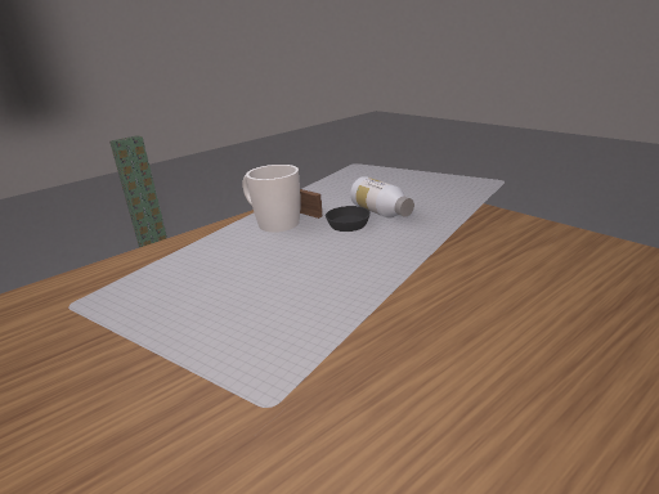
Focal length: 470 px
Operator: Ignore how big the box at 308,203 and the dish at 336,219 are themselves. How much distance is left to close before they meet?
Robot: 0.023 metres
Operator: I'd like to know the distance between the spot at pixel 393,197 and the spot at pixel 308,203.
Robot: 0.146 metres
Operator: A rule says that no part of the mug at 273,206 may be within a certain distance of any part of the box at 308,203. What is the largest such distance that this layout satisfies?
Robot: 0.012 metres
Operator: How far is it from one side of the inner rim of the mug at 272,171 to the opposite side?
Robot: 0.074 metres
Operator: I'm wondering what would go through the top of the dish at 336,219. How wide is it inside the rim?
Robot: 0.067 metres
